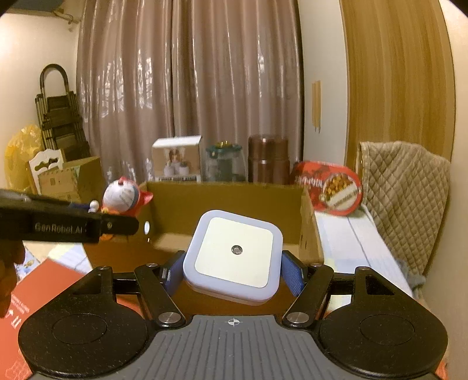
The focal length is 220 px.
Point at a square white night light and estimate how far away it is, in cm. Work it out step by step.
Location: (234, 256)
Opposite edges: (189, 246), (280, 269)
Size in the image = sqrt((280 - 189)^2 + (269 - 246)^2) = 94 px
Physical size: about 5.7 cm
Depth = focal length * physical size / size in the image = 220 * 5.7 / 94 = 13.3 cm
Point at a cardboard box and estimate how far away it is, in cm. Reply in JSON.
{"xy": [228, 202], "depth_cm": 42.5}
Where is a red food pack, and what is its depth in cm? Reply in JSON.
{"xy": [330, 188], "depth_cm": 53.2}
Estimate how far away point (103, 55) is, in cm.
125.6
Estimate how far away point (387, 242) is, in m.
0.604
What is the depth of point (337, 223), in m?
0.503
